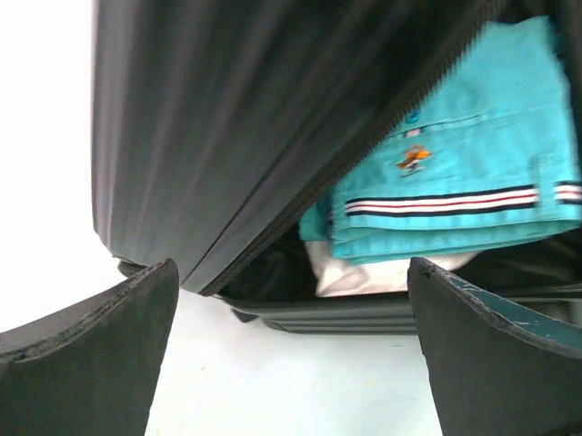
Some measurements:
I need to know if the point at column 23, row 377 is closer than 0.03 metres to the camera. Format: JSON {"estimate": false}
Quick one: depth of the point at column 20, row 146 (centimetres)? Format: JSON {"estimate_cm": 58.5}
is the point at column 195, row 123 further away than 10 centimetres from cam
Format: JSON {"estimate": true}
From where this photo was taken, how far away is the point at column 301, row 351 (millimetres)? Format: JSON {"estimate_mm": 408}
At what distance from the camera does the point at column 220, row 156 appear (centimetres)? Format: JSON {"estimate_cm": 18.1}
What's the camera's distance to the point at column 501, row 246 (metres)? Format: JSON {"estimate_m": 0.295}
